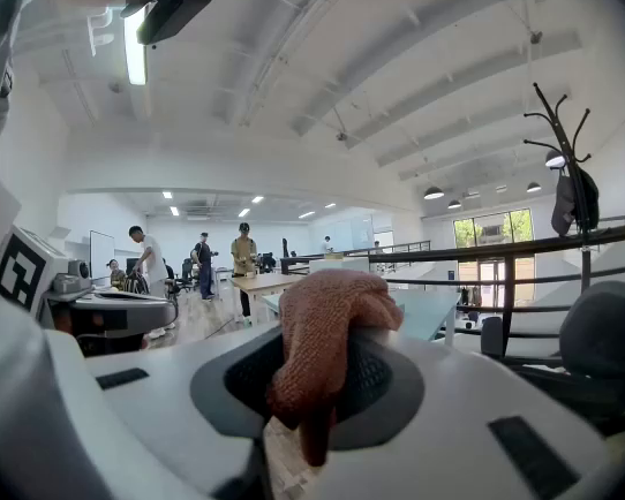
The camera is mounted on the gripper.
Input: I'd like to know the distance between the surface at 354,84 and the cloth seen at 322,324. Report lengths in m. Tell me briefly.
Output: Estimated: 3.51 m.
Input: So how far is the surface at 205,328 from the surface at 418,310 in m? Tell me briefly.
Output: Somewhere around 3.00 m.
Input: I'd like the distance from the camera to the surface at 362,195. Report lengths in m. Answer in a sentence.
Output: Its depth is about 4.64 m.
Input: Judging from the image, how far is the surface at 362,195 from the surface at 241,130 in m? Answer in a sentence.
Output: I get 3.45 m.
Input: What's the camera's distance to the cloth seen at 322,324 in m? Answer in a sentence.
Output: The camera is 0.08 m from the cloth seen at 322,324.
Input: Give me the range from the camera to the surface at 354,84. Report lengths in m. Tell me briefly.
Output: Roughly 2.13 m.
